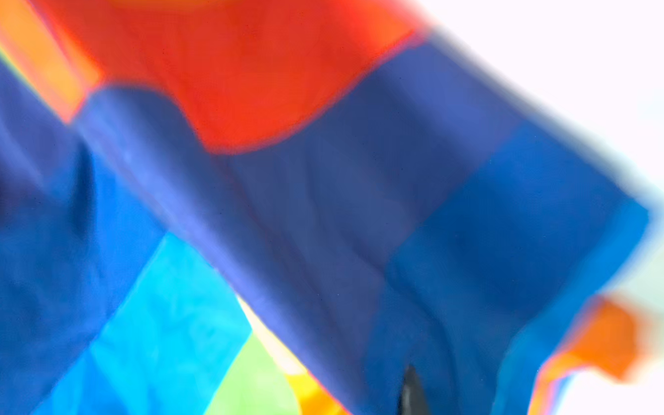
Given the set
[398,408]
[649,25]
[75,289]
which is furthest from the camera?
[649,25]

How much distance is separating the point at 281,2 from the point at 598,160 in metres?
0.226

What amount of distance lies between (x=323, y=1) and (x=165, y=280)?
6.84 inches

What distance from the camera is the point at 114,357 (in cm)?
17.8

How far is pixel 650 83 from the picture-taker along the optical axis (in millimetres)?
197

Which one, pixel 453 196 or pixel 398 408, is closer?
pixel 398 408

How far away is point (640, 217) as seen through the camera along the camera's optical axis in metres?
0.190

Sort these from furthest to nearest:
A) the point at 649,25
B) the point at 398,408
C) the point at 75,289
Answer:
the point at 649,25
the point at 75,289
the point at 398,408

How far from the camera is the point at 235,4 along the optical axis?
0.673 feet

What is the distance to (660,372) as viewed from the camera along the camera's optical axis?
18.4 cm

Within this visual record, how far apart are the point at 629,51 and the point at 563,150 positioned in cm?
9.0

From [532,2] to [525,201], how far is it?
0.435 ft

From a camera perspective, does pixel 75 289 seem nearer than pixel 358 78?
Yes

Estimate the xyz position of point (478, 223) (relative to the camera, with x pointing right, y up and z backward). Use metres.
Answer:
(0.090, -0.010, -0.194)

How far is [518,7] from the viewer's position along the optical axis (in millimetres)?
206

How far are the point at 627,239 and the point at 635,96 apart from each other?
94 millimetres

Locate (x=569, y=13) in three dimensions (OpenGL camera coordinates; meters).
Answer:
(0.167, 0.128, -0.204)

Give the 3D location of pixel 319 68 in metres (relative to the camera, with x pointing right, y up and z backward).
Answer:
(-0.006, 0.079, -0.203)

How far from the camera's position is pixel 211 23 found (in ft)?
0.660

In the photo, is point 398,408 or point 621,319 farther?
point 621,319

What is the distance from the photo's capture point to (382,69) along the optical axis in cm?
20.4

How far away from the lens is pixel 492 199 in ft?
0.641

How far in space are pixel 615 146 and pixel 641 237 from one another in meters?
0.059
